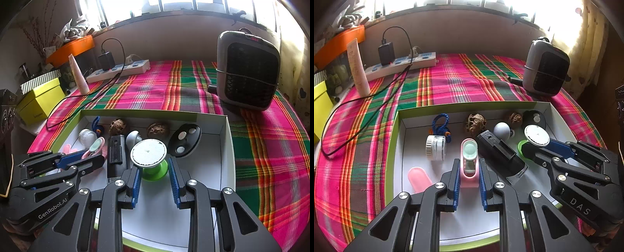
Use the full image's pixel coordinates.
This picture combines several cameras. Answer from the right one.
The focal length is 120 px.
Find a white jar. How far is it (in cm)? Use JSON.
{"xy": [435, 147], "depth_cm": 11.2}
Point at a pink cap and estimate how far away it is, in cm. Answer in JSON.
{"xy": [420, 178], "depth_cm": 9.1}
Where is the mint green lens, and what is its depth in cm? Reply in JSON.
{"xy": [470, 150], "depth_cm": 11.7}
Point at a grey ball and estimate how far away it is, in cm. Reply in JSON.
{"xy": [501, 130], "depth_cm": 13.9}
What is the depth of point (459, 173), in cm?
9.5
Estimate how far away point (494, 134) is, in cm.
13.7
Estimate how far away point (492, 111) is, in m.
0.162
